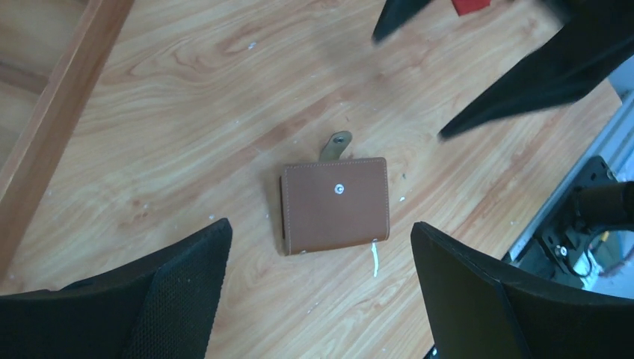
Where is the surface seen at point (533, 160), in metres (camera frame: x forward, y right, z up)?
(0.439, 0.289, 0.031)

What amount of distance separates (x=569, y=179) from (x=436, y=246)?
47.1 centimetres

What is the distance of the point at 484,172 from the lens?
400 millimetres

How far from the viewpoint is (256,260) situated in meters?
0.280

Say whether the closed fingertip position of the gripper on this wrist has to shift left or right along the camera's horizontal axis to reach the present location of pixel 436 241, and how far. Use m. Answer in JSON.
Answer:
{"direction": "right", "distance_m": 0.041}

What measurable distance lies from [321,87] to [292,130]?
0.192ft

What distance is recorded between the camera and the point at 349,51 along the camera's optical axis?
14.01 inches

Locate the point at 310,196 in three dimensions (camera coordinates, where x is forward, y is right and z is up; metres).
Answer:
(0.282, -0.011, -0.012)

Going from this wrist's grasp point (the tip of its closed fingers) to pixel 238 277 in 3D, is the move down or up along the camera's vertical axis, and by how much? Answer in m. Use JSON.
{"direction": "down", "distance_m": 0.062}

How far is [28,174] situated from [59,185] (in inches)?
1.33

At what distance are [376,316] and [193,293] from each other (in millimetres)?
247

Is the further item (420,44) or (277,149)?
(420,44)

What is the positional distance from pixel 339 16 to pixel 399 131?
0.476ft

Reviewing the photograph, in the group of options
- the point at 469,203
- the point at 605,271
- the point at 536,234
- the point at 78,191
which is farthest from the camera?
the point at 605,271

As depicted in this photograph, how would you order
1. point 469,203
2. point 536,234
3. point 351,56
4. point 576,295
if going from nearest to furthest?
point 576,295
point 351,56
point 469,203
point 536,234

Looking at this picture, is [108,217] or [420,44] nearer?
[108,217]

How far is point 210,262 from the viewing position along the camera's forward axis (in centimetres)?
12.0

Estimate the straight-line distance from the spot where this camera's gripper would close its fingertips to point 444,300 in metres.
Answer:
0.063

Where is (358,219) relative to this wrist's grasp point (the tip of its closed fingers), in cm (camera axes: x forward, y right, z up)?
(15.0, 3.4, -1.5)

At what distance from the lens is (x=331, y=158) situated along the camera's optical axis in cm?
31.9

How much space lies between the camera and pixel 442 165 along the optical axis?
1.236ft

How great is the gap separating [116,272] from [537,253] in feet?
1.545

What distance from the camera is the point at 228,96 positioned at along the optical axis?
296 mm

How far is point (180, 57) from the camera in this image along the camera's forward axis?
0.938 ft

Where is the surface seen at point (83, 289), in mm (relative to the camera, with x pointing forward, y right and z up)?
(67, -50, -22)

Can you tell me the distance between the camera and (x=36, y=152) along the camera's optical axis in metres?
0.205

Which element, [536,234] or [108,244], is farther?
[536,234]
